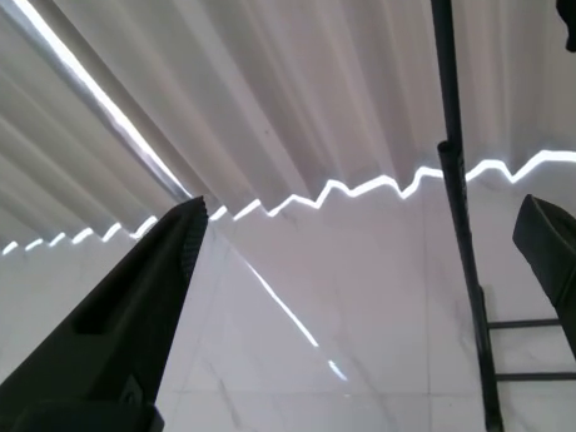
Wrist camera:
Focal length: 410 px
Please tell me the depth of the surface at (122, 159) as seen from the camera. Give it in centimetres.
146.4 cm.
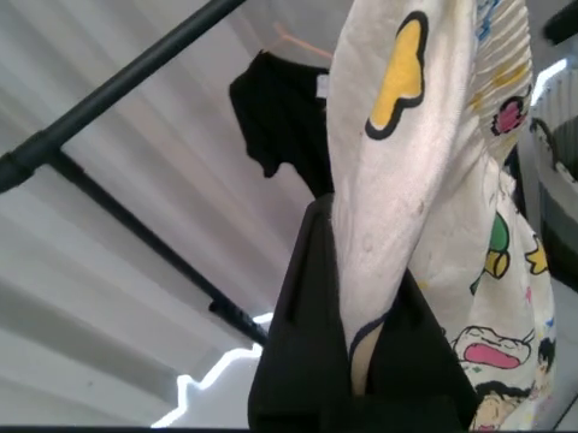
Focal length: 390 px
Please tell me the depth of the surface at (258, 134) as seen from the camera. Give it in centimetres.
71.7 cm.
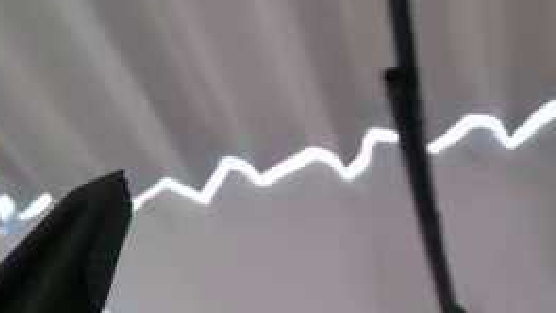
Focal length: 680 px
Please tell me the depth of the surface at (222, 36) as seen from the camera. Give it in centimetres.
119.8 cm.
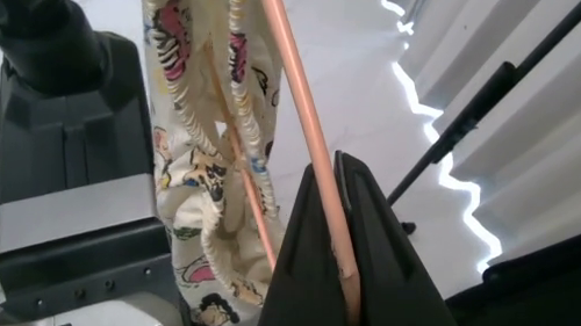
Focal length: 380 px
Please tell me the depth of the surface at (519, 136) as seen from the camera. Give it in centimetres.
117.7 cm.
